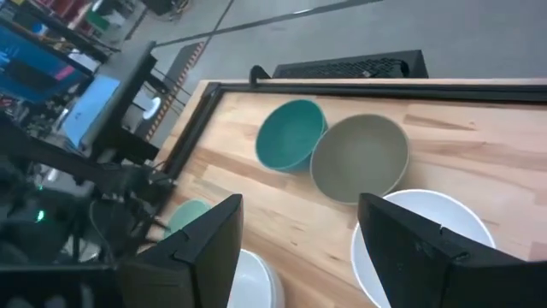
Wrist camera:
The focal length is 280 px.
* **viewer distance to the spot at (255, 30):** 2.8 meters
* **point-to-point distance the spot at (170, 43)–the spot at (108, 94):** 3.4 meters
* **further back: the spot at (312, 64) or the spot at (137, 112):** the spot at (137, 112)
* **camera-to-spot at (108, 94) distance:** 1.1 meters
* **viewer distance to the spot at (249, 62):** 2.5 meters
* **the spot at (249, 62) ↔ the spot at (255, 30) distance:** 0.5 meters
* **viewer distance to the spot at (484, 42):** 1.4 meters
